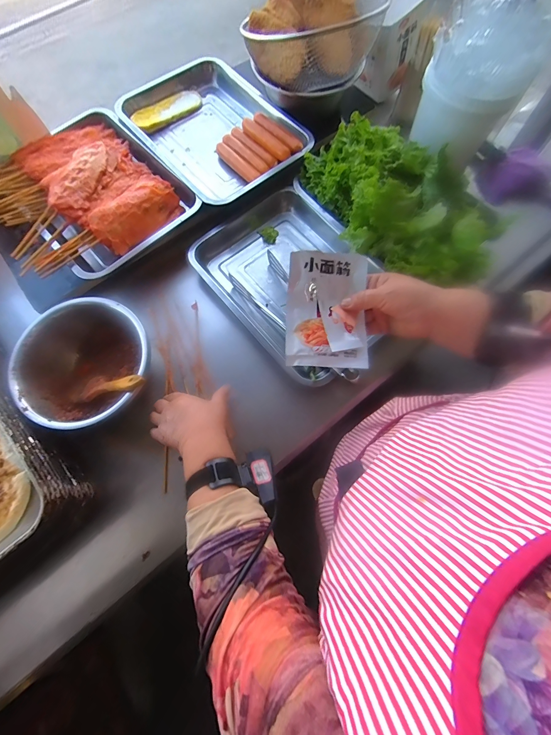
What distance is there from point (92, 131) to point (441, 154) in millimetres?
653

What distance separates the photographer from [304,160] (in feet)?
1.932

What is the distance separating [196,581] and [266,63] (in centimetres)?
80.3

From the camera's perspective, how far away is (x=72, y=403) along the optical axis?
0.497m

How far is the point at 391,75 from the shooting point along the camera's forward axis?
0.677m

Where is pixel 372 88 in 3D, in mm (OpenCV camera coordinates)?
(219, -626, 714)

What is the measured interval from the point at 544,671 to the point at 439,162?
674 millimetres

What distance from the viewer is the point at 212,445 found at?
391 millimetres

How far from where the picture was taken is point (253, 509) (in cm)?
34.2

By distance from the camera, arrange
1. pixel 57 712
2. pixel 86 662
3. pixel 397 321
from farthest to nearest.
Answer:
pixel 86 662
pixel 57 712
pixel 397 321

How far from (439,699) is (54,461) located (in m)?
0.475

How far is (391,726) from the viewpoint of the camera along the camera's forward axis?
0.462ft

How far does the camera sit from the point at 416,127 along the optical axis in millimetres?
651

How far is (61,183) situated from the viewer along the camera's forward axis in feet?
1.747

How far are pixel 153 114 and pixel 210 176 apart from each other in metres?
0.186

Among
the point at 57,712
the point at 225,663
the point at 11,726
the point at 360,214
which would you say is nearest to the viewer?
the point at 225,663

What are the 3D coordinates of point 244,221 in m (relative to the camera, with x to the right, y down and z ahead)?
(-0.062, -0.289, 0.629)

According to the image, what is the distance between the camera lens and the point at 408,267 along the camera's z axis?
527mm

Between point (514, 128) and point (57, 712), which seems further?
point (514, 128)

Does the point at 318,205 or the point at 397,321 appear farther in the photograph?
the point at 318,205

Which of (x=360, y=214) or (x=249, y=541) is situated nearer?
(x=249, y=541)

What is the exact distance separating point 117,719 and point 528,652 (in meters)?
1.388

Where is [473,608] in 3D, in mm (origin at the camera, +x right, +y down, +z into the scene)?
(99, 121, 159)
